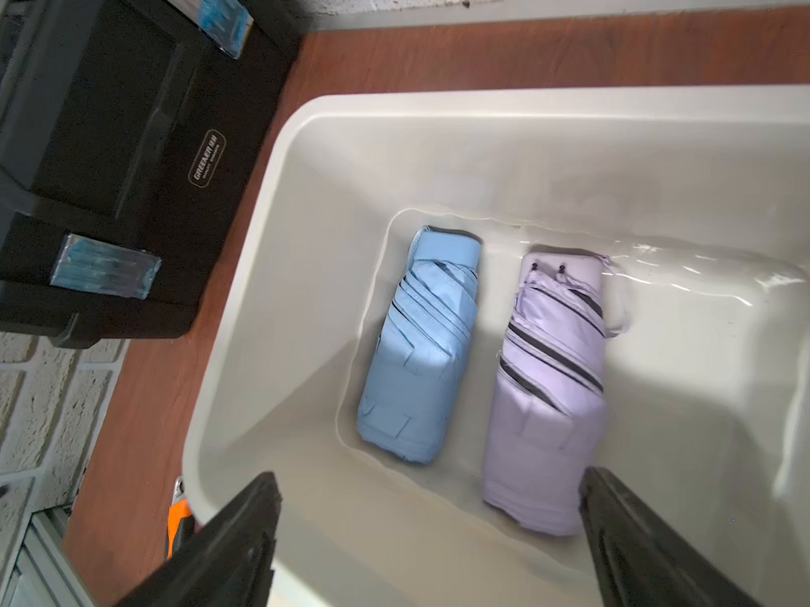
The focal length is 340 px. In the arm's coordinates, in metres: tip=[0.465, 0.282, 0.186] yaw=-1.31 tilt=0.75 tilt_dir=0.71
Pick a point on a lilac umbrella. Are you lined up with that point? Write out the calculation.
Lilac umbrella: at (549, 398)
Spot straight below the gripper: (515, 426)
Gap right in the picture ≈ 0.022 m
Gap up in the picture ≈ 0.017 m
Picture right, in the arm's axes = (cos(yaw), sin(yaw)) = (cos(-1.31), sin(-1.31)) = (0.258, -0.966)
Picture up, in the arm's axes = (-sin(yaw), cos(yaw)) = (0.966, 0.258)
Move = gap right × picture right + gap up × picture up = 0.022 × (0.258, -0.966) + 0.017 × (0.966, 0.258) = (0.022, -0.017) m
New position = tip + move = (0.465, 0.282) + (0.022, -0.017) = (0.487, 0.265) m
Distance to move = √(0.022² + (-0.017)²) = 0.028 m
Lined up (within 0.02 m)? 0.028 ≥ 0.02, so no
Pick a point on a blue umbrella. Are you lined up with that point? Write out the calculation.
Blue umbrella: at (422, 357)
Spot straight below the gripper: (515, 426)
Gap right in the picture ≈ -0.065 m
Gap up in the picture ≈ 0.041 m
Picture right, in the arm's axes = (cos(yaw), sin(yaw)) = (cos(-1.31), sin(-1.31)) = (0.258, -0.966)
Picture up, in the arm's axes = (-sin(yaw), cos(yaw)) = (0.966, 0.258)
Move = gap right × picture right + gap up × picture up = -0.065 × (0.258, -0.966) + 0.041 × (0.966, 0.258) = (0.023, 0.073) m
New position = tip + move = (0.465, 0.282) + (0.023, 0.073) = (0.488, 0.355) m
Distance to move = √(0.023² + 0.073²) = 0.077 m
Lined up (within 0.02 m)? 0.077 ≥ 0.02, so no
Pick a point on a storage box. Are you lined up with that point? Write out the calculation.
Storage box: at (491, 98)
Spot straight below the gripper: (515, 426)
Gap right in the picture ≈ 0.012 m (measured parallel to the ground, though from here the point appears left of the landing spot)
Gap up in the picture ≈ 0.139 m
Picture right, in the arm's axes = (cos(yaw), sin(yaw)) = (cos(-1.31), sin(-1.31)) = (0.258, -0.966)
Picture up, in the arm's axes = (-sin(yaw), cos(yaw)) = (0.966, 0.258)
Move = gap right × picture right + gap up × picture up = 0.012 × (0.258, -0.966) + 0.139 × (0.966, 0.258) = (0.137, 0.024) m
New position = tip + move = (0.465, 0.282) + (0.137, 0.024) = (0.602, 0.306) m
Distance to move = √(0.137² + 0.024²) = 0.139 m
Lined up (within 0.02 m)? 0.139 ≥ 0.02, so no
